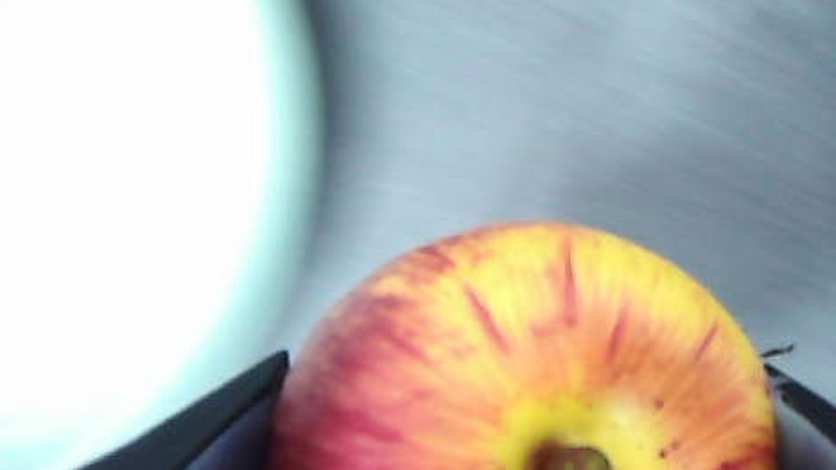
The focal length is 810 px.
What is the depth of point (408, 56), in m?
0.214
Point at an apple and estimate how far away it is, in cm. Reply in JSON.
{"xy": [528, 400], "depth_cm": 9.6}
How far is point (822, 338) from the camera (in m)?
0.208
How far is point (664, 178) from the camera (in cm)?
21.1
